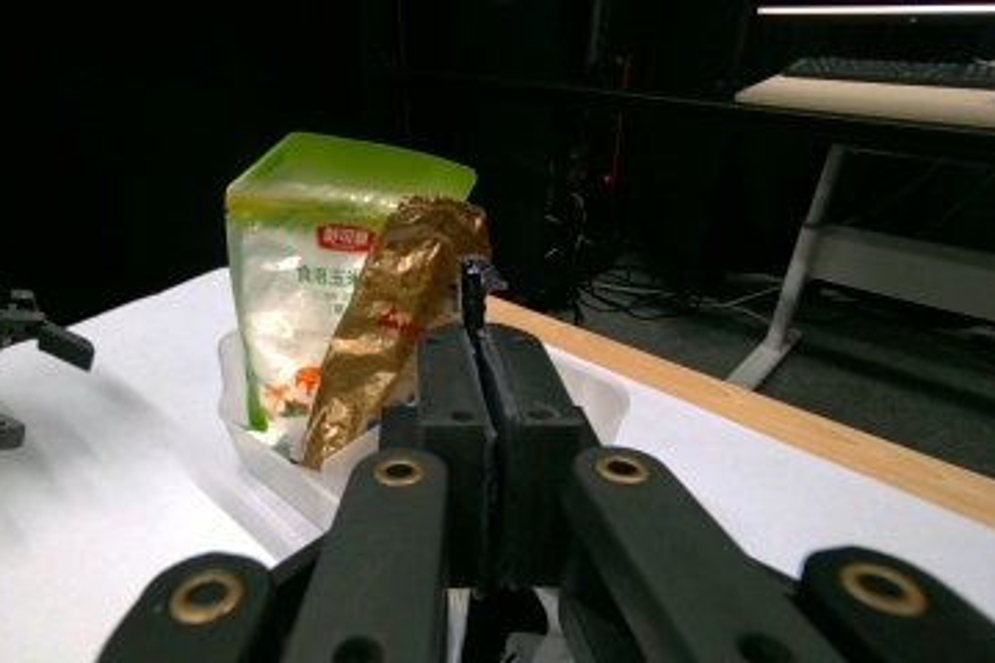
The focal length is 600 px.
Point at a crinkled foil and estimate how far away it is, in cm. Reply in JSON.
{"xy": [432, 233], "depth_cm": 34.4}
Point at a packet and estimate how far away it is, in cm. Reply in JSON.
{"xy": [310, 203], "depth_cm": 37.7}
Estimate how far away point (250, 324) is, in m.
0.383
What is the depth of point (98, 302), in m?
1.275
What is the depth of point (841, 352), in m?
1.661
